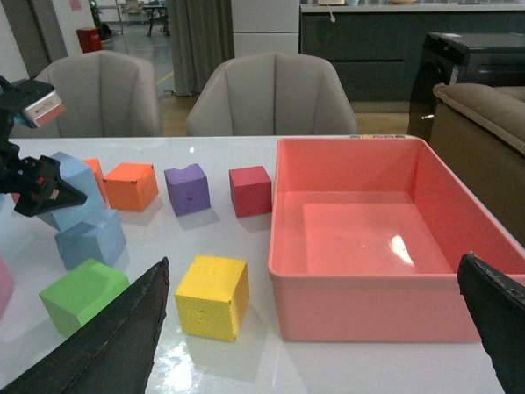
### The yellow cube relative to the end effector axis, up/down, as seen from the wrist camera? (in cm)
Nudge it 19.8 centimetres down.

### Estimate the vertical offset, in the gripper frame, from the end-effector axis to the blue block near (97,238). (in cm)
Go 20.7 centimetres down.

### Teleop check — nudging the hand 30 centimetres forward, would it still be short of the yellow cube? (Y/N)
N.

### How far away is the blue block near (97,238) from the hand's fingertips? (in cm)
41.2 centimetres in a straight line.

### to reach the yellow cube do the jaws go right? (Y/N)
N.

